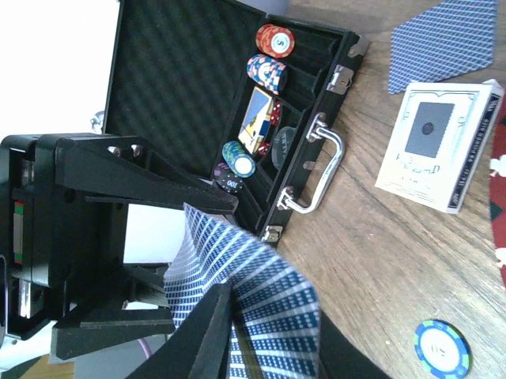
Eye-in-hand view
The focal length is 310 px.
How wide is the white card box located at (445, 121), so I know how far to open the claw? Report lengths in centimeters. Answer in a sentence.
The physical width of the white card box located at (445, 121) comes out to 6.5 centimeters.

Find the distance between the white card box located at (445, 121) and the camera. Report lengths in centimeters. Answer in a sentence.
The z-distance from the camera to the white card box located at (445, 121) is 22.1 centimeters.

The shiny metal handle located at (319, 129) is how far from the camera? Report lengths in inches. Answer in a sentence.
The shiny metal handle located at (319, 129) has a depth from the camera of 13.4 inches.

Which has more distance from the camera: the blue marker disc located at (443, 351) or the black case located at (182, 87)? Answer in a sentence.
In this photo, of the black case located at (182, 87) and the blue marker disc located at (443, 351), the more distant one is the black case.

